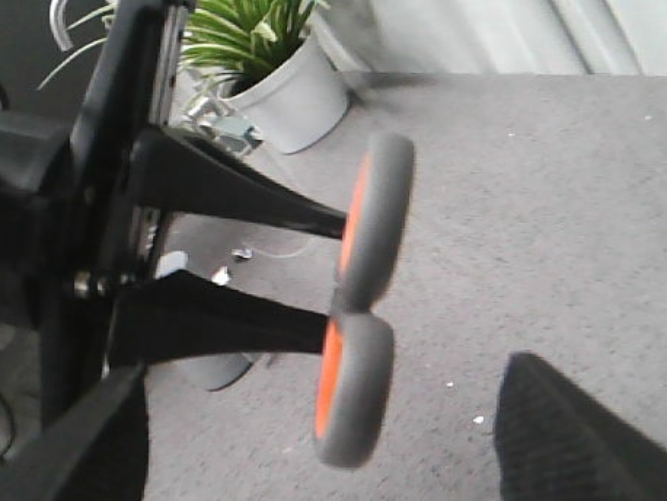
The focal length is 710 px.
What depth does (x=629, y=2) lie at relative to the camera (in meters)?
0.628

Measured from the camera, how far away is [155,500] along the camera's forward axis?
0.683m

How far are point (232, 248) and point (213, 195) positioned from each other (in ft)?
2.599

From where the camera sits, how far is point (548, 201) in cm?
65.1

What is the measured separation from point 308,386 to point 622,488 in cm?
60.1

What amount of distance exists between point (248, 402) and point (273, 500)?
5.31 inches

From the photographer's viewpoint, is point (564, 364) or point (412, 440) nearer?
point (564, 364)

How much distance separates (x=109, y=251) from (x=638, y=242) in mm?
447

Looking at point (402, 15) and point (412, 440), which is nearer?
point (412, 440)

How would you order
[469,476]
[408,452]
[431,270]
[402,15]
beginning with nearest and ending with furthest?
[469,476] < [408,452] < [431,270] < [402,15]

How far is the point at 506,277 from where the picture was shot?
24.11 inches

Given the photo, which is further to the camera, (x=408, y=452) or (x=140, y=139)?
(x=408, y=452)

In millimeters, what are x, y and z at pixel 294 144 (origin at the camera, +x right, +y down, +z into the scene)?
(-58, -160, 1069)

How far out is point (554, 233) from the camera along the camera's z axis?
24.19 inches

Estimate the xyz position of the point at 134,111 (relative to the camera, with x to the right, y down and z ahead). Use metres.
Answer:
(-0.061, -0.043, 0.216)

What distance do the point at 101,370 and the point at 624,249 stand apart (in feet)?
1.461

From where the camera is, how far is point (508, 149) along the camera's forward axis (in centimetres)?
75.4

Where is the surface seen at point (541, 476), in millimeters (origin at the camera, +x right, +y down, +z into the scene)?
(28, 30, 98)

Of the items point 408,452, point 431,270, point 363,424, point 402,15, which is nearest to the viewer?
point 363,424

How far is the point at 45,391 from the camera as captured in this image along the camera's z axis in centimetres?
22.0

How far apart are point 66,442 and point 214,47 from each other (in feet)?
2.994

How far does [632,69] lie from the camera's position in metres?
0.700

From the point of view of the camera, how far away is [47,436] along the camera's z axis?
0.300 ft
